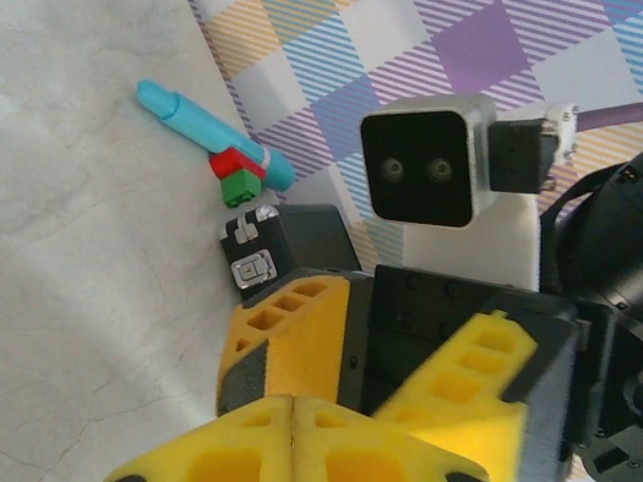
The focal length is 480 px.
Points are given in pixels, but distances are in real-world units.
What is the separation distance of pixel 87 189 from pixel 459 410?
30.8cm

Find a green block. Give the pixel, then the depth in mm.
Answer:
(238, 187), 499 mm

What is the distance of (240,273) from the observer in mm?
439

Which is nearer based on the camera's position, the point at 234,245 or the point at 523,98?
the point at 234,245

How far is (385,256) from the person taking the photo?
68.2cm

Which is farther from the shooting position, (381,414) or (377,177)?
(377,177)

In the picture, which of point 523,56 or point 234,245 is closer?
point 234,245

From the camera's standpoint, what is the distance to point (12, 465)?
21.8 cm

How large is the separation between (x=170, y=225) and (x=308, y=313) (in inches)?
11.03

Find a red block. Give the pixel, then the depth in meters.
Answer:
(229, 164), 0.503 meters

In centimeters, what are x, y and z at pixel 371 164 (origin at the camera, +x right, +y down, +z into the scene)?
(1.8, -2.8, 18.0)

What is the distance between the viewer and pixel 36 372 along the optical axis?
24.5 cm

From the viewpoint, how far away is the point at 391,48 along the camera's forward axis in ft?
2.049

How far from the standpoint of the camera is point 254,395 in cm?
13.5

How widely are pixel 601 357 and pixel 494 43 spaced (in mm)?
530

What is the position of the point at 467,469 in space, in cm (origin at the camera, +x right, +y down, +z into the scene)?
(1.9, 3.1, 6.5)

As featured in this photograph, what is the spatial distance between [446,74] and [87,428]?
0.554 meters

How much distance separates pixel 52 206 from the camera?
0.973 ft

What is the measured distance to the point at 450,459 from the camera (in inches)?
2.67

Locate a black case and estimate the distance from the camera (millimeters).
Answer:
(308, 239), 483 millimeters
